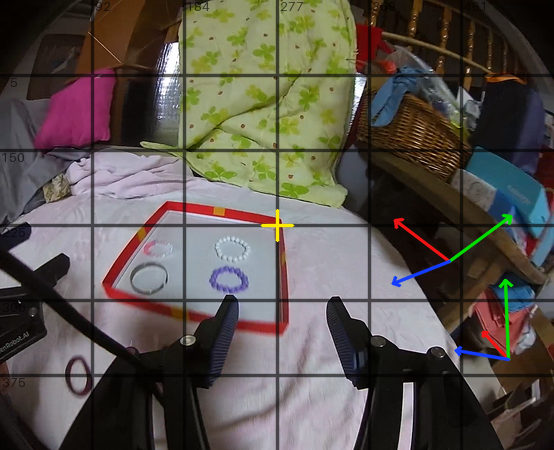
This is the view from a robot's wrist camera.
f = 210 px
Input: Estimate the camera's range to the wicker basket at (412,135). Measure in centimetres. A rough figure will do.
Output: 51 centimetres
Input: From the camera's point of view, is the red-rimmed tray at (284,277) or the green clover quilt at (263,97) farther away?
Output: the green clover quilt
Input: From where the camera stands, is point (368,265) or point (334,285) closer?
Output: point (334,285)
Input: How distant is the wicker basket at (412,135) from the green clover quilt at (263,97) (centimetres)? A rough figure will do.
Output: 59 centimetres
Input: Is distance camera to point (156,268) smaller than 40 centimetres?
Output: yes
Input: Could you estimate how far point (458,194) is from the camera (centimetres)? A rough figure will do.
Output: 34 centimetres
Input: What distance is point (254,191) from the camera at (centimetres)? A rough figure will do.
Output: 66 centimetres
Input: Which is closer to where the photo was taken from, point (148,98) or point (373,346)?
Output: point (373,346)
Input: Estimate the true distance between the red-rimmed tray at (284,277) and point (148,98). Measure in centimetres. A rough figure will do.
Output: 110 centimetres
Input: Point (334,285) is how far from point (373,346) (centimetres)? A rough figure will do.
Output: 32 centimetres
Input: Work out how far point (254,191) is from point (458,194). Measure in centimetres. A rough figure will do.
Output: 58 centimetres
